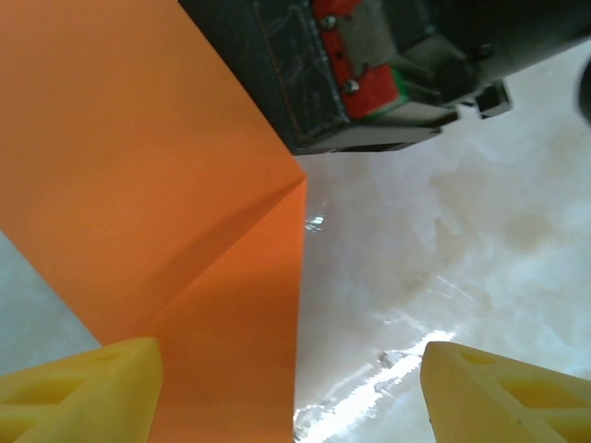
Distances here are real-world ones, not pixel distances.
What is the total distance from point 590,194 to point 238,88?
0.174 m

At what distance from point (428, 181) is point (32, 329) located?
0.538 feet

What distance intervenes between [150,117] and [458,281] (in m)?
0.133

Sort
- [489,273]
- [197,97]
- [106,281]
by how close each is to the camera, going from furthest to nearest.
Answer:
[489,273] → [106,281] → [197,97]

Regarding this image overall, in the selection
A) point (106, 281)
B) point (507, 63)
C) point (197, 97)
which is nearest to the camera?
point (507, 63)

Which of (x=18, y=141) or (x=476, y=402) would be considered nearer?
(x=476, y=402)

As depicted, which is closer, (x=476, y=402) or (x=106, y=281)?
(x=476, y=402)

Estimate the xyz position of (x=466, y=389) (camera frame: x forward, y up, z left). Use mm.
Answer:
(72, -33, -36)

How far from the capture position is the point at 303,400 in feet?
0.457

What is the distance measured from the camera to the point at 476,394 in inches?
2.69

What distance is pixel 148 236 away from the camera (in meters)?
0.102

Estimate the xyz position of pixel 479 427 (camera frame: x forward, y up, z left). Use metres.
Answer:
(0.068, -0.038, -0.036)

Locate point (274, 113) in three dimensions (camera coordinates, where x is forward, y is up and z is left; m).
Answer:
(0.082, 0.025, 0.003)

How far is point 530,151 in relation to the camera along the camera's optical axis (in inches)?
6.50

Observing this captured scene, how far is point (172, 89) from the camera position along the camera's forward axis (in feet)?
0.296

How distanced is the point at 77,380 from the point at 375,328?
10.8 cm

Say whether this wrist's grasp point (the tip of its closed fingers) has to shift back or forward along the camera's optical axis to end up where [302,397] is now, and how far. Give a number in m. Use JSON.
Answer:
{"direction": "forward", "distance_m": 0.045}

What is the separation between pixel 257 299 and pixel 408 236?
83 millimetres

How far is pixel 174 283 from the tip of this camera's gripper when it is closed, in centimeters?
3.9

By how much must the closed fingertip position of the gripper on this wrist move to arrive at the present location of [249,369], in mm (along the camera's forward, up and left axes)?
(8, -6, 12)

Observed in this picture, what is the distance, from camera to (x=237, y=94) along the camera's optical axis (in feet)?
0.280

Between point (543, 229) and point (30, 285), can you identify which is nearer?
point (30, 285)

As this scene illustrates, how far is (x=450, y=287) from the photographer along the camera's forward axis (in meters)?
0.153

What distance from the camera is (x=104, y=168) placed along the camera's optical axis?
3.93 inches

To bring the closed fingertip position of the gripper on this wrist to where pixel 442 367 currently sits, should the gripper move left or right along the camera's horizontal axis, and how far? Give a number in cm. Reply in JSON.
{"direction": "right", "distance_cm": 3.5}

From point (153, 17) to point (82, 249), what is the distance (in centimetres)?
6.8

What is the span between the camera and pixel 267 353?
99 mm
